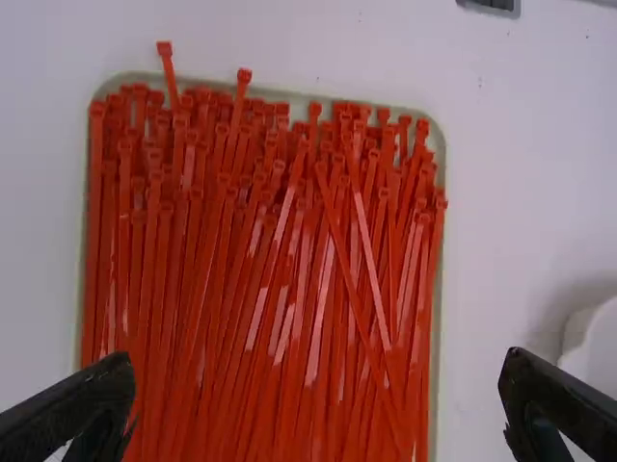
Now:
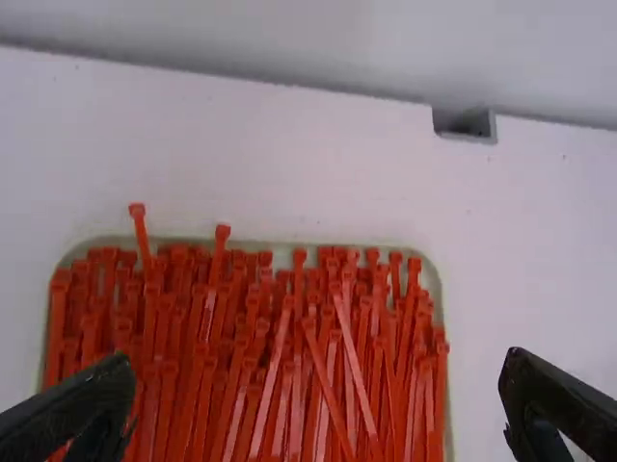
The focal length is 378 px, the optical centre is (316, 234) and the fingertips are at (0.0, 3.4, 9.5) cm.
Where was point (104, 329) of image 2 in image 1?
[138, 156]
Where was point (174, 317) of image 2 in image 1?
[200, 149]
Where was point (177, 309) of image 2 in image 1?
[202, 143]
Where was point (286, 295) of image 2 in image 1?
[301, 140]
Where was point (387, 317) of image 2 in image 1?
[392, 172]
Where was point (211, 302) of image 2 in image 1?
[233, 141]
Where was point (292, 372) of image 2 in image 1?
[304, 208]
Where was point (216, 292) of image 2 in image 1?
[237, 132]
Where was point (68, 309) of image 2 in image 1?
[106, 135]
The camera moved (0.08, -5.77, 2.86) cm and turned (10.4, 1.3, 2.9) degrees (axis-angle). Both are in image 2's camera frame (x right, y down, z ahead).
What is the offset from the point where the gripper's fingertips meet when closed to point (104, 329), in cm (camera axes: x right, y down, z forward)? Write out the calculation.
Same point in image 1: (138, 156)
Lens distortion: small
Corrected for the turn = (138, 156) rotated by (-10.4, -1.3, -2.9) degrees = (129, 234)
Shift in y = 234 - 329 = -95 px
Pixels from centre = 234 - 234 = 0 px
Depth = (focal length × move down - pixels from centre × move ahead) / shift = (378 × (-5.77) - 0 × 2.86) / (-95) = (-2181.06 - 0) / (-95) = -2181.06 / (-95) = 23.0 cm
Right of the camera ≈ -13.1 cm
Down from the camera ≈ 5.8 cm
Offset = (right, down, depth) - fingertips = (-13.1, 5.8, 23.0) - (0.0, 3.4, 9.5) = (-13.1, 2.4, 13.5) cm
Would the fingertips close on that exact spot? no
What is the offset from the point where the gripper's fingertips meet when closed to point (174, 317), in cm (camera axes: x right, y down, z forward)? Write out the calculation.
Same point in image 1: (200, 149)
Lens distortion: small
Corrected for the turn = (200, 149) rotated by (-10.4, -1.3, -2.9) degrees = (191, 225)
Shift in y = 225 - 317 = -92 px
Pixels from centre = 225 - 234 = -9 px
Depth = (focal length × move down - pixels from centre × move ahead) / shift = (378 × (-5.77) - (-9) × 2.86) / (-92) = (-2181.06 - (-25.74)) / (-92) = -2155.32 / (-92) = 23.4 cm
Right of the camera = (x - centre x) × depth / focal length = (174 - 316) × 23.4 / 378 = -8.8 cm
Down from the camera = (y - centre y) × depth / focal length = (317 - 234) × 23.4 / 378 = 5.1 cm
Offset = (right, down, depth) - fingertips = (-8.8, 5.1, 23.4) - (0.0, 3.4, 9.5) = (-8.8, 1.7, 13.9) cm
Would the fingertips close on that exact spot? no
